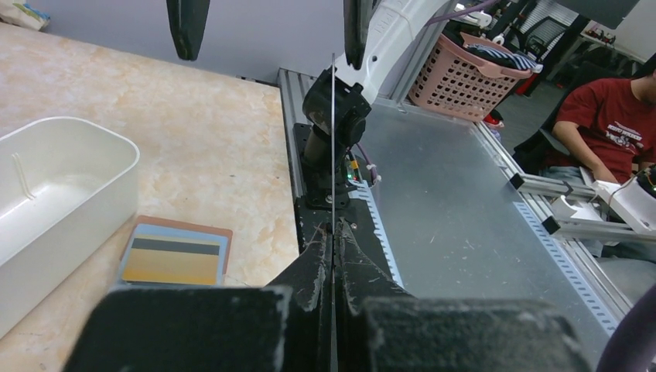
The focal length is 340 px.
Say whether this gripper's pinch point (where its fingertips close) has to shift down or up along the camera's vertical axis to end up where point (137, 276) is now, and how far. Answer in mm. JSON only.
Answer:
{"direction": "down", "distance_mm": 68}

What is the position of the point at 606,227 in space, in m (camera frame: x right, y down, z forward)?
(0.585, 0.089, 0.709)

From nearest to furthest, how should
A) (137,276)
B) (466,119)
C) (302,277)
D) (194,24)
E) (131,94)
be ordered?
(302,277), (194,24), (137,276), (131,94), (466,119)

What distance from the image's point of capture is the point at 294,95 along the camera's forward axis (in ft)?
2.28

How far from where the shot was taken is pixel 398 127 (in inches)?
29.56

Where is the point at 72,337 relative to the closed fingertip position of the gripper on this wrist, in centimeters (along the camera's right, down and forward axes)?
(-21.8, 10.7, 12.7)

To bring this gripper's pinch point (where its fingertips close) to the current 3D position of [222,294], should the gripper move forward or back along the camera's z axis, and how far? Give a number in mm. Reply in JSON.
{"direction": "back", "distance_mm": 116}

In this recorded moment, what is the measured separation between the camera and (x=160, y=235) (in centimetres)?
36.5

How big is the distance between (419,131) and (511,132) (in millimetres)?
2663

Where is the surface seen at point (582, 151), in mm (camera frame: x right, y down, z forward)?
(1116, -155, 1478)

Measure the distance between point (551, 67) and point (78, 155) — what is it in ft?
16.66

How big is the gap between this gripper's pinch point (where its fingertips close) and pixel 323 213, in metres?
0.33

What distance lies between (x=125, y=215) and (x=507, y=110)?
148.58 inches

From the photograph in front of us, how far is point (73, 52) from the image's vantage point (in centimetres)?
54.4

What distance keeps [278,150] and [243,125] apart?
0.249ft

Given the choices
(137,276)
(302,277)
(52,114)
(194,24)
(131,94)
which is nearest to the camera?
(302,277)

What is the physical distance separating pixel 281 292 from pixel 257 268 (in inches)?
14.54

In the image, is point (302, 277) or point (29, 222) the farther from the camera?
point (29, 222)

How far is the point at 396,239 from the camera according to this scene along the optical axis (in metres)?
0.49

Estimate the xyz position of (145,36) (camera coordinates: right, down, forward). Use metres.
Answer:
(-0.373, -0.297, 0.655)

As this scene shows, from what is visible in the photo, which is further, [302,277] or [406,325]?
[302,277]

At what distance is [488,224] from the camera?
1.978ft

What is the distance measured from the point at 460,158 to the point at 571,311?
0.36 meters

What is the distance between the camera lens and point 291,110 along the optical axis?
2.126 feet

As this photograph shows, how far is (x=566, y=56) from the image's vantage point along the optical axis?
402.3cm

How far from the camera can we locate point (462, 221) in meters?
0.58

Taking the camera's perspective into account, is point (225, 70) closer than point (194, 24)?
No
